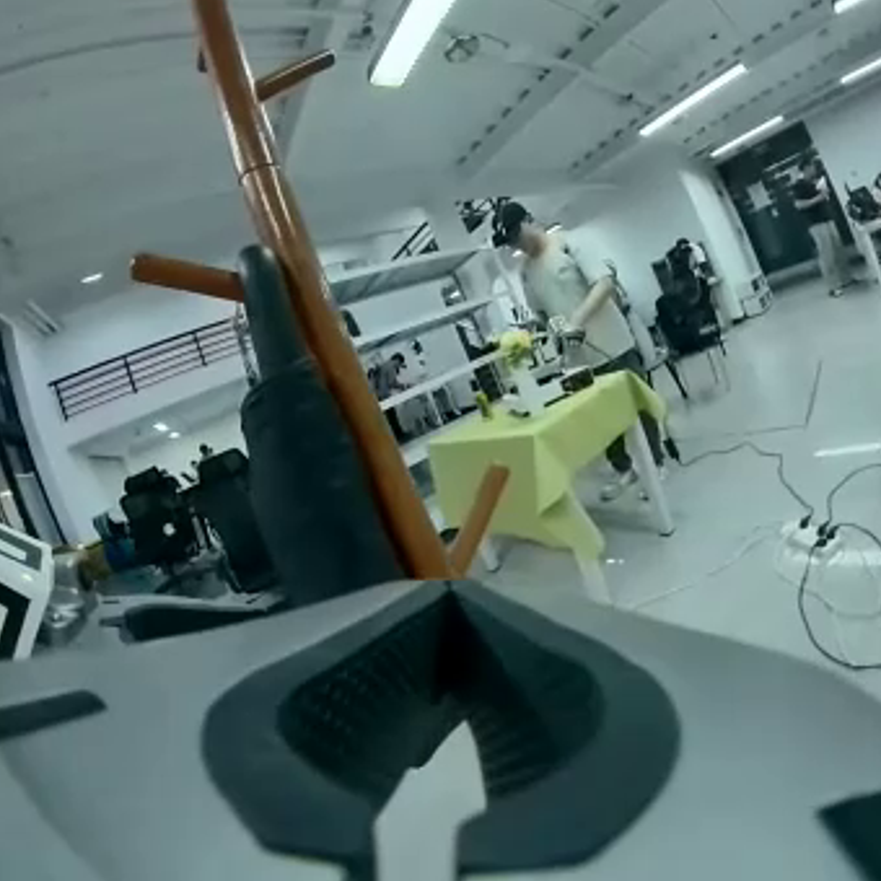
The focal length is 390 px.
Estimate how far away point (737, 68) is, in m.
2.284
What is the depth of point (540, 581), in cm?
159.1
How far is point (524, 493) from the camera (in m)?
1.235
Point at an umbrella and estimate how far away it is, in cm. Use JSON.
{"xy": [301, 457], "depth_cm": 17.9}
